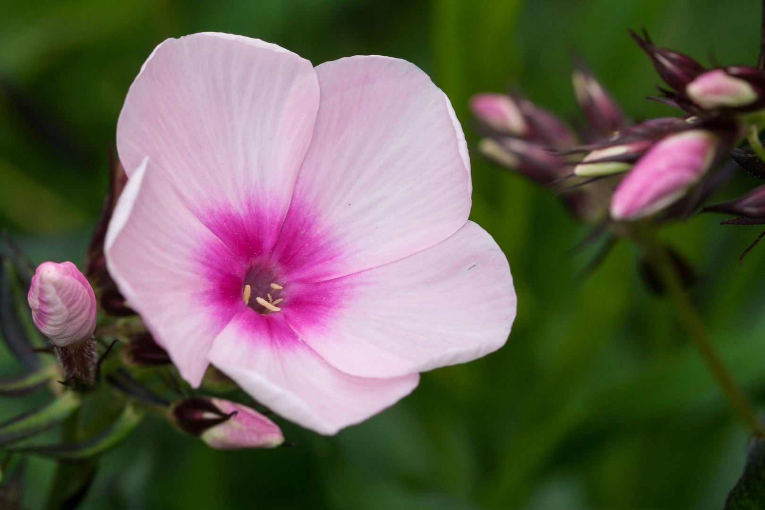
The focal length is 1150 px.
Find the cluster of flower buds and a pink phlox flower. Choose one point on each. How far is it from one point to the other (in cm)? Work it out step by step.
Cluster of flower buds: pixel (624, 147), depth: about 7.4 cm
Pink phlox flower: pixel (301, 225), depth: about 8.1 cm
Gap in the image plane: about 2.2 cm
Depth gap = 8.1 - 7.4 = 0.7 cm
Straight-line distance = sqrt(gap in the image plane^2 + depth gap^2) = sqrt(2.2^2 + 0.7^2) = 2.3 cm
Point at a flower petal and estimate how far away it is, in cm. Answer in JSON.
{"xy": [412, 309], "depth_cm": 7.6}
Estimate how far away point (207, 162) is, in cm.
7.5
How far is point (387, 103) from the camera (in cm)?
7.6
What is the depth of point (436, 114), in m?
0.08
